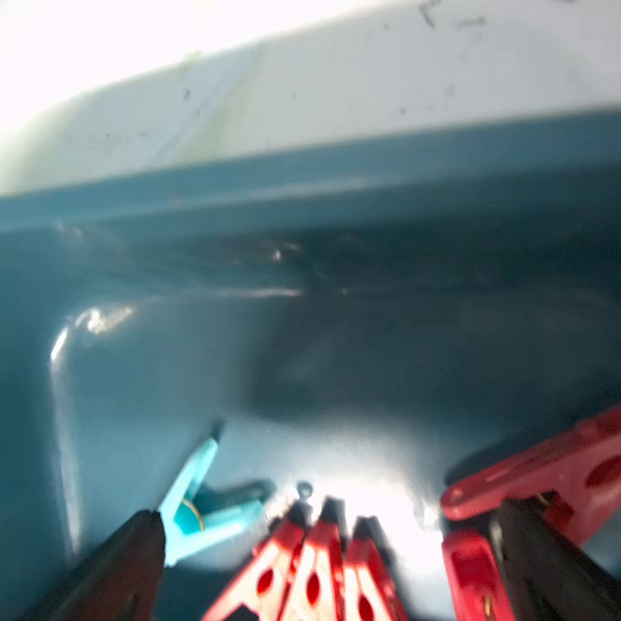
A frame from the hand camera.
Across and up/down, how far is the red A-shaped plastic clothespin at (x=480, y=598) from where the TCP is pointing? I need it in inches.
Right 1.7 inches; down 0.8 inches.
